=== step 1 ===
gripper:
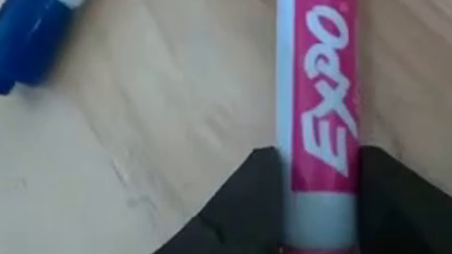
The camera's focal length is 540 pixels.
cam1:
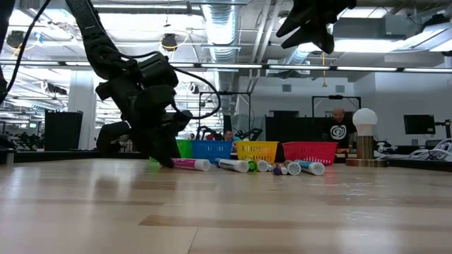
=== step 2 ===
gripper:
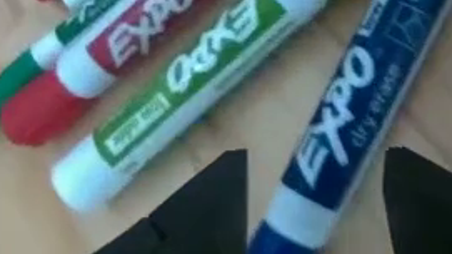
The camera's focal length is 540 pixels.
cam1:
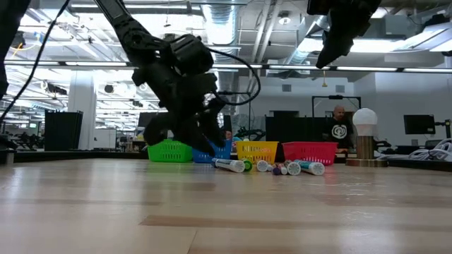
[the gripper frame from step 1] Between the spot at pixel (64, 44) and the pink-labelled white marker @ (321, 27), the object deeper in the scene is the spot at pixel (64, 44).
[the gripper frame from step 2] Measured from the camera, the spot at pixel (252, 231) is one hundred forty-seven millimetres away.
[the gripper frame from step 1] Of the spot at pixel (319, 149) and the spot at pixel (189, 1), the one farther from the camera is the spot at pixel (189, 1).
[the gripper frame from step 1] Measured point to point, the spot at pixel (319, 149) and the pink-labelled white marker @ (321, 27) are twenty-three millimetres apart.
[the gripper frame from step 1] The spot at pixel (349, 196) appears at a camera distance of ninety-seven millimetres.
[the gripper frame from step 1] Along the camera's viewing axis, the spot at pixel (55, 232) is one hundred twenty-nine millimetres out.
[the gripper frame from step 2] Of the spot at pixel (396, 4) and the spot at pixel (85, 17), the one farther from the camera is the spot at pixel (85, 17).
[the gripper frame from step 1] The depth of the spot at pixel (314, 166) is ninety-seven millimetres.
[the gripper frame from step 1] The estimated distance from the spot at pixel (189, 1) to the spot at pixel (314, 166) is fifty-five millimetres.
